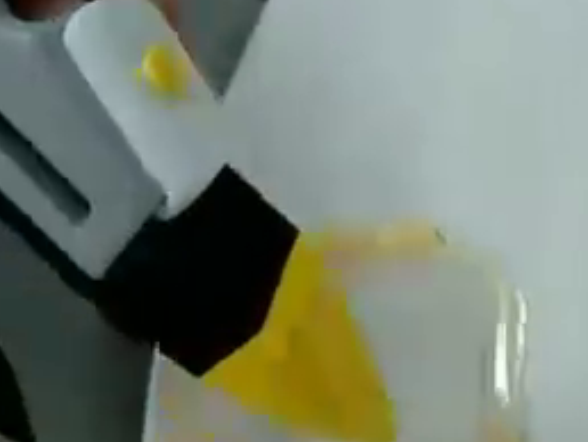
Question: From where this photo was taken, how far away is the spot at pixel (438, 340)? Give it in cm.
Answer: Approx. 19.5 cm.

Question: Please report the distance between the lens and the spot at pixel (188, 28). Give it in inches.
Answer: Approx. 13.5 in.

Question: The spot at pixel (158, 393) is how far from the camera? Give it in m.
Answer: Approx. 0.256 m.

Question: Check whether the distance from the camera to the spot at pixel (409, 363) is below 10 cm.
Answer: No.

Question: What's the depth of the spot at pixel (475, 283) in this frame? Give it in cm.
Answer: Approx. 19.7 cm.

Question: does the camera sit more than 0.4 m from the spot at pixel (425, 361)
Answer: No.

